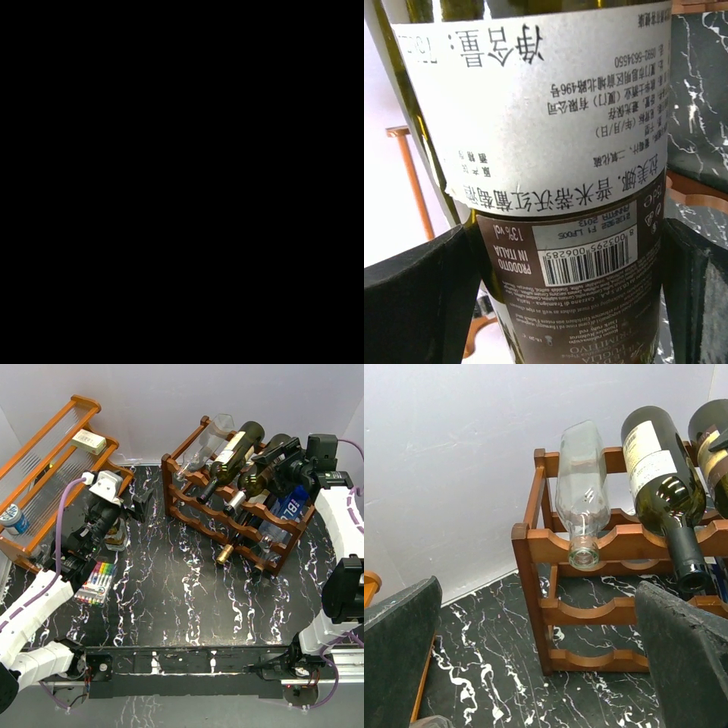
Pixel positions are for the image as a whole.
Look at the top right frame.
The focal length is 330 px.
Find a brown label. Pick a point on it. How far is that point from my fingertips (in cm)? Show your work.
Where the fingertips would meet: at (575, 224), depth ≈ 14.9 cm
Brown label: at (574, 296), depth ≈ 9.6 cm
Forward = object depth − fingertip depth = 9.6 − 14.9 = -5.3 cm
Right of the fingertips ≈ 0.2 cm
Down from the fingertips ≈ 1.5 cm
Straight-line distance = √(forward² + right² + down²) = √((-5.3)² + 0.2² + 1.5²) = 5.5 cm
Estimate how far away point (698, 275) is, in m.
0.093
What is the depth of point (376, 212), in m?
0.807
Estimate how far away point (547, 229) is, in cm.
8.4
